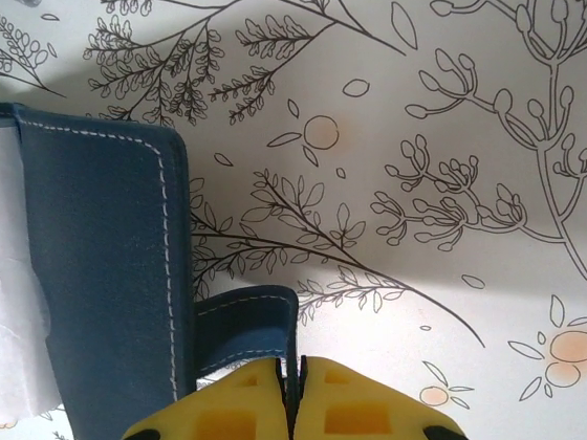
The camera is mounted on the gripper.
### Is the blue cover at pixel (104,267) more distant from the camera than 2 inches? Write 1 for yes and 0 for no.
1

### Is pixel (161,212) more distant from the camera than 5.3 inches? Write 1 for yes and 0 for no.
0

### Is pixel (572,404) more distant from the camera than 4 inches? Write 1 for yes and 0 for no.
1

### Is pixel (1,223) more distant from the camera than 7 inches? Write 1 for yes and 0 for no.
0

